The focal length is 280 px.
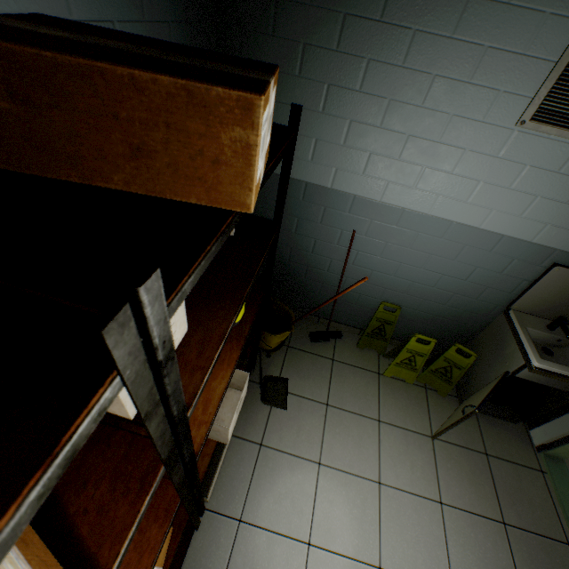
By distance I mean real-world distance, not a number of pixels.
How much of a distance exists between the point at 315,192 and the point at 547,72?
148 centimetres

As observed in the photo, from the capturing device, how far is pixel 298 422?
252 centimetres

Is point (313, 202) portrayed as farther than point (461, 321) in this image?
No

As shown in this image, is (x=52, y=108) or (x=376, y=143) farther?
(x=376, y=143)

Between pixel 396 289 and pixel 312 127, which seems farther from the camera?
pixel 396 289

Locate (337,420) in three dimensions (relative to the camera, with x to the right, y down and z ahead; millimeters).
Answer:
(481, 1241, 2588)

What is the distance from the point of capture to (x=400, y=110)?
1.83 metres

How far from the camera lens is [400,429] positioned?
263 cm

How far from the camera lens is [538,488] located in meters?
2.46

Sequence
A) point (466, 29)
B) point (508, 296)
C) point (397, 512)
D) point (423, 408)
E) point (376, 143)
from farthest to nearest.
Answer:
point (423, 408) → point (508, 296) → point (397, 512) → point (376, 143) → point (466, 29)

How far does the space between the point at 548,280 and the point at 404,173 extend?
1523 mm

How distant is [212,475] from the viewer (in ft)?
5.67

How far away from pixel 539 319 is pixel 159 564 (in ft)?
10.5

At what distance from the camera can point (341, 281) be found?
9.06 feet

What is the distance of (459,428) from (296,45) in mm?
3409

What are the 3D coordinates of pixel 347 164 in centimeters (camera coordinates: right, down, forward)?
(47, -90, 212)

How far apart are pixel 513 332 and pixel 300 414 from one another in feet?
6.53

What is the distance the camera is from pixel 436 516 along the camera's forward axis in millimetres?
2193

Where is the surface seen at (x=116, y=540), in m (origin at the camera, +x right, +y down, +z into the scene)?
(-0.37, 0.57, 0.63)

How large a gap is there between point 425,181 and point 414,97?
1.84 ft

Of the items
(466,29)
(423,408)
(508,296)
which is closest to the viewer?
(466,29)

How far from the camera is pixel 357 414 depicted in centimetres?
266

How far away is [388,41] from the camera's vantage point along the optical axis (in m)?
1.63
